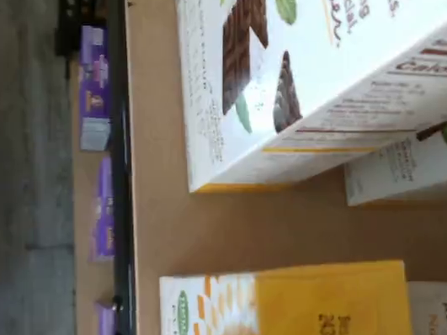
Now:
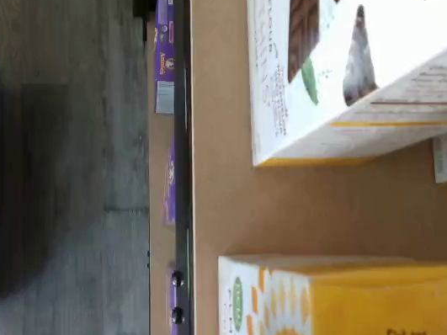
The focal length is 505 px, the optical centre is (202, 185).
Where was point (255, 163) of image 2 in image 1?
[191, 190]
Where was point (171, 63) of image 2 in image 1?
[97, 100]
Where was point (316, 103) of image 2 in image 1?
[249, 132]
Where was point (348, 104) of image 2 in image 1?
[278, 132]
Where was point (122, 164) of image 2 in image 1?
[45, 201]
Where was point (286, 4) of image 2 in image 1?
[219, 48]
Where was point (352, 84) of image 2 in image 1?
[280, 115]
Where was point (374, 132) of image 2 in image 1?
[297, 158]
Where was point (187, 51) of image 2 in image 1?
[125, 88]
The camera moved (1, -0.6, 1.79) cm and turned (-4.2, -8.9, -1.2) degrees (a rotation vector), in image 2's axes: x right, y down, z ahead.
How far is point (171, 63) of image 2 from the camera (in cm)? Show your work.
Match in image 1: (97, 100)
Lens distortion: small
Without the rotation = (97, 100) rotated by (4.2, 8.9, 1.2) degrees = (178, 62)
Shift in x = 178 - 171 = 7 px, too small to triangulate
Depth by eye ~ 71.2 cm
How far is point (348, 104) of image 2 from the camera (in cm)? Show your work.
Match in image 1: (278, 132)
Lens distortion: small
Without the rotation = (278, 132) rotated by (4.2, 8.9, 1.2) degrees = (364, 94)
Shift in x = 364 - 348 = 16 px
Pixels from centre = 364 - 202 = 162 px
Depth = (focal length * move right - pixels from centre * move ahead) / shift = (505 * 1 - 162 * 1.79) / 16 = (505 - 289.98) / 16 = 215.02 / 16 = 13.4 cm
